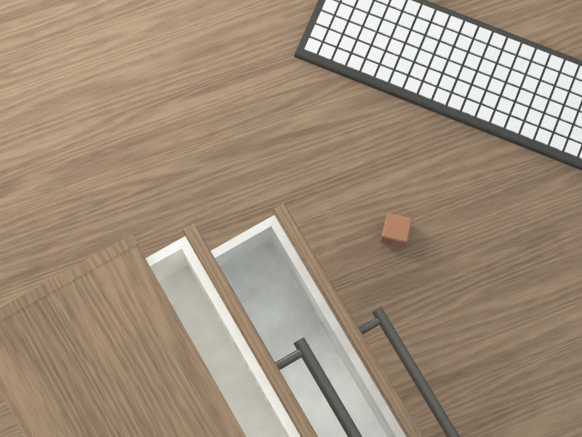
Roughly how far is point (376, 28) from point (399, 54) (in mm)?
43

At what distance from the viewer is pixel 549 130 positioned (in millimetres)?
1525

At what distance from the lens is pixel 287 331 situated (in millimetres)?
1255

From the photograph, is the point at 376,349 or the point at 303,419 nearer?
the point at 303,419

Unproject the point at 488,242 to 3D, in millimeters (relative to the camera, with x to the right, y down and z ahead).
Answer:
(238, 29, 1507)

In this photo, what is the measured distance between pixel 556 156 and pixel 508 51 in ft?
0.476

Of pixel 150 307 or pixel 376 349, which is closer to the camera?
pixel 150 307

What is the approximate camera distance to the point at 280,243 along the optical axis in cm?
121.0

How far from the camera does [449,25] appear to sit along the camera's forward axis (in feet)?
5.096

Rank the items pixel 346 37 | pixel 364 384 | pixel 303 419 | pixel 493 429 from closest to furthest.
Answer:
pixel 303 419
pixel 364 384
pixel 493 429
pixel 346 37

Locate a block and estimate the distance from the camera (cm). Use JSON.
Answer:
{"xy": [396, 230], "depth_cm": 147.9}

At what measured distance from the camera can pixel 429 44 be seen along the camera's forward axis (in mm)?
1548

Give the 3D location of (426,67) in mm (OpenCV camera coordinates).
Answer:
(168, -187, 1544)

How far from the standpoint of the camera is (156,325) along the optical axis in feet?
3.429

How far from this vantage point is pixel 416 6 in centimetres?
155.9

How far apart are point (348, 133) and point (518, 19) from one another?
0.864 ft

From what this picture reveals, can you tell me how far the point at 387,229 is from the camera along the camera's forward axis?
4.852 feet

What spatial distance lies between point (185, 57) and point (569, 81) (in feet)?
1.567
